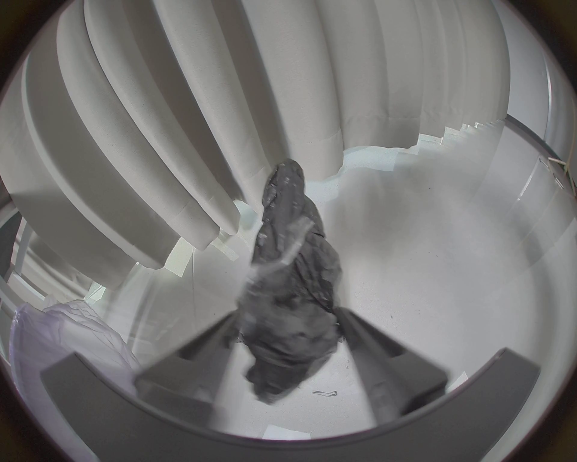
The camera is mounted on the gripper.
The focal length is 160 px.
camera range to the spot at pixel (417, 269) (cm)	17.5
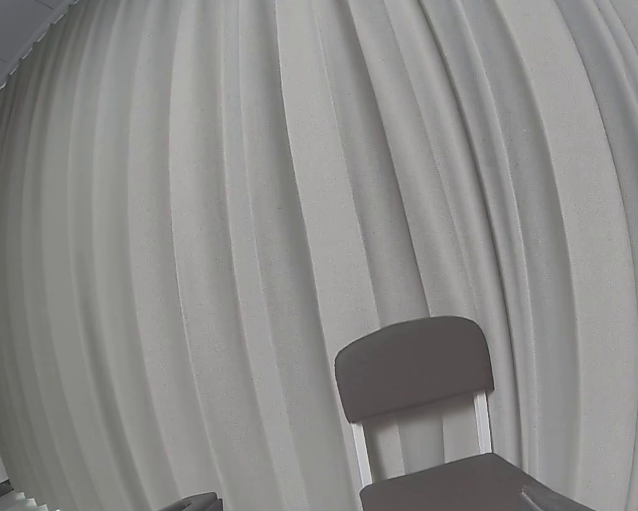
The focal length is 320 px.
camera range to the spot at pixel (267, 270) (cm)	79.9
